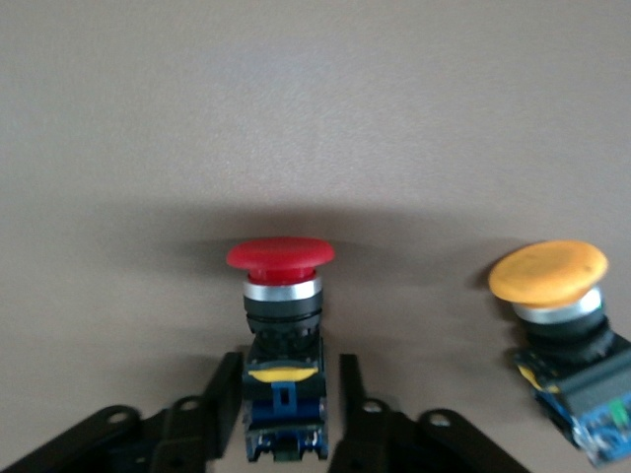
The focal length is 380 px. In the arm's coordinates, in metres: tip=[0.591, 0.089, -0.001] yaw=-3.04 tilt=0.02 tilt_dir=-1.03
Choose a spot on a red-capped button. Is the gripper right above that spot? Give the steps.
Red-capped button: at (283, 260)
Spot straight below the gripper: (292, 376)
Error right in the picture ≈ 0.000 m
Error up in the picture ≈ 0.055 m
Picture right, in the arm's axes = (cos(yaw), sin(yaw)) = (cos(-3.04), sin(-3.04)) = (-0.995, -0.101)
Picture up, in the arm's axes = (-sin(yaw), cos(yaw)) = (0.101, -0.995)
Move = error right × picture right + error up × picture up = 0.000 × (-0.995, -0.101) + 0.055 × (0.101, -0.995) = (0.006, -0.055) m
Goal = tip + move = (0.591, 0.089) + (0.006, -0.055) = (0.597, 0.034) m
Distance to move = √(0.006² + (-0.055)²) = 0.055 m
Lined up (within 0.02 m)? 0.055 ≥ 0.02, so no
